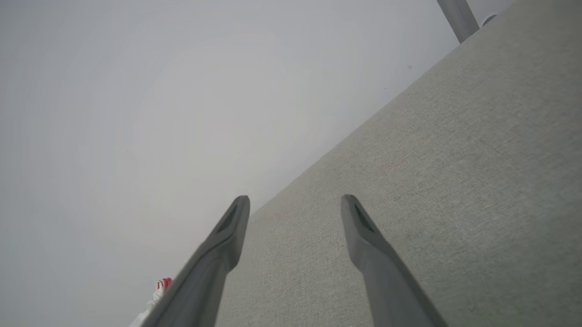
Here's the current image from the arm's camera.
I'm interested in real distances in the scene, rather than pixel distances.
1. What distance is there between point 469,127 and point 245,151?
Point 469,127 and point 245,151 are 0.482 metres apart.
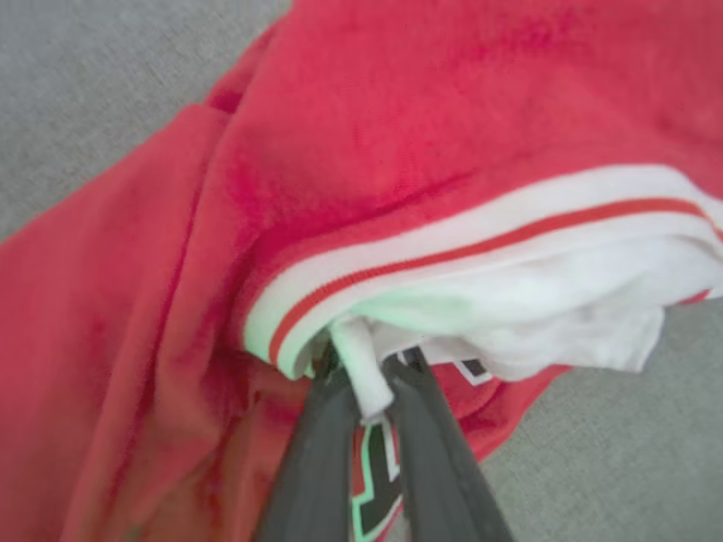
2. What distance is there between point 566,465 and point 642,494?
Point 566,465 and point 642,494 are 0.038 metres apart.
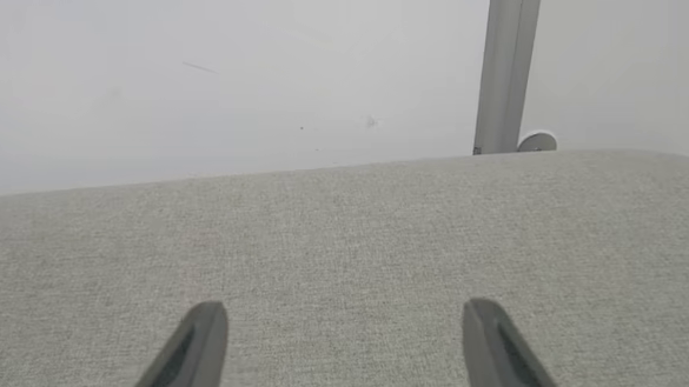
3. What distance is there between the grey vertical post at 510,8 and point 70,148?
The grey vertical post at 510,8 and point 70,148 are 0.412 metres apart.
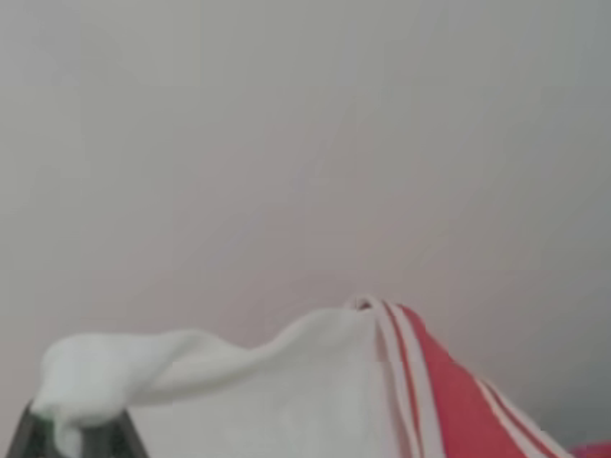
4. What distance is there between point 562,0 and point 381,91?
Point 562,0 and point 381,91 are 0.079 metres apart.
